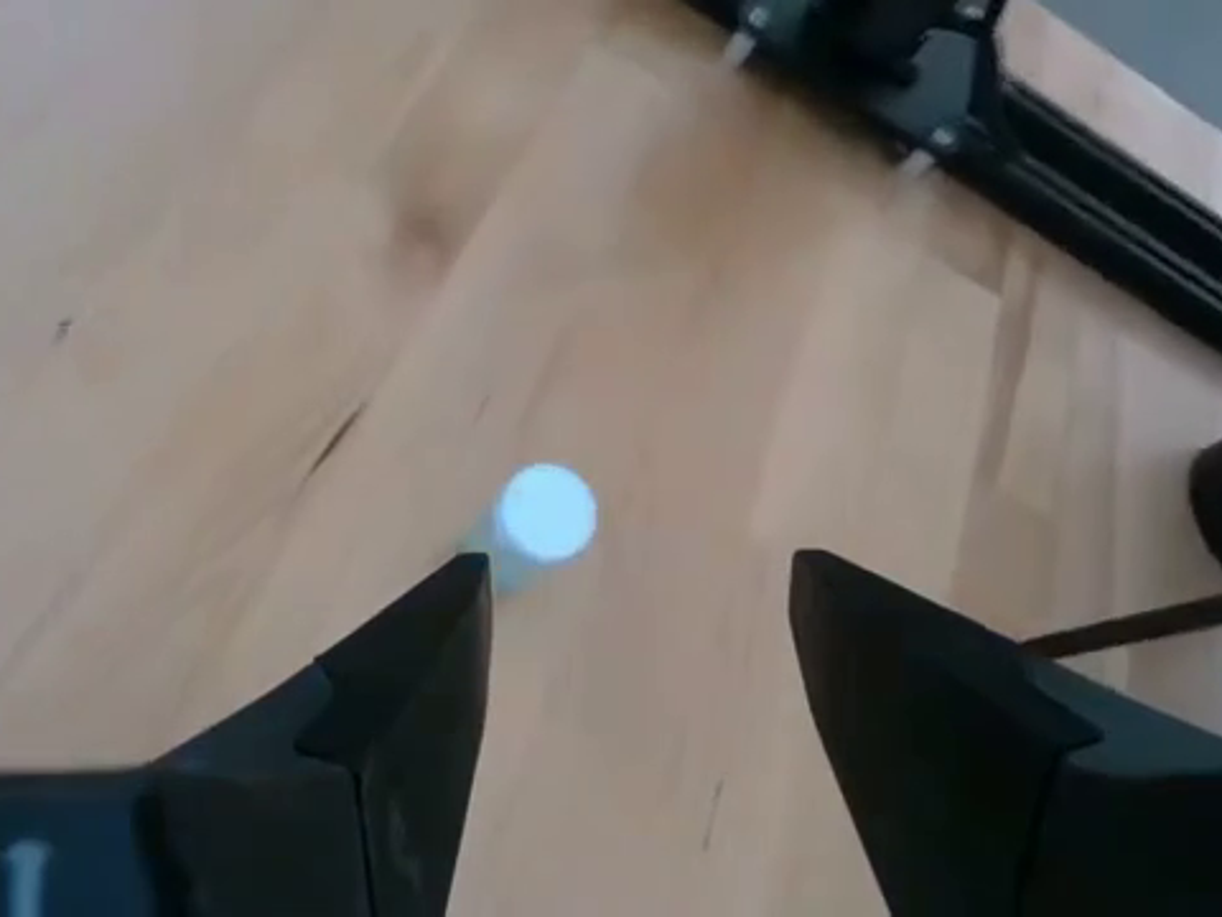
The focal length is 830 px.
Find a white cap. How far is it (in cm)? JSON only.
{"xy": [546, 500], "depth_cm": 22.6}
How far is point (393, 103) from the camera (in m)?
0.34
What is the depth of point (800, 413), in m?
0.34
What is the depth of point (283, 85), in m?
0.32
